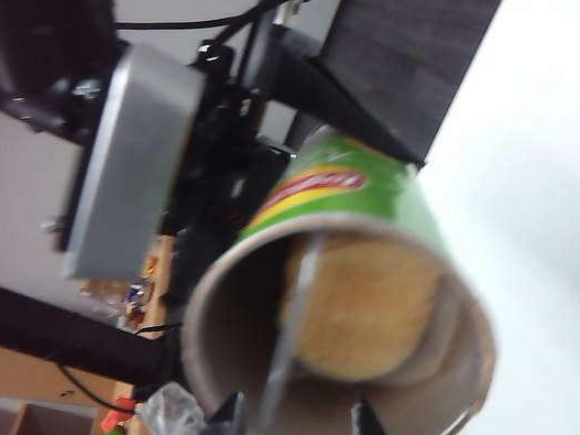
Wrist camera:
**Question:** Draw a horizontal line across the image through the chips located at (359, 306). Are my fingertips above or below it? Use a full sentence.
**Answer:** In the image, the fingertips are below the chips located at (359, 306).

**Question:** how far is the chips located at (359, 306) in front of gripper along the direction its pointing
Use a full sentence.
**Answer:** The gripper's remaining advance to be level with the chips located at (359, 306) is 3.4cm.

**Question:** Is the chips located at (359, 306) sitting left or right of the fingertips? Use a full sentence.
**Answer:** Measured against the claw, the chips located at (359, 306) lies right.

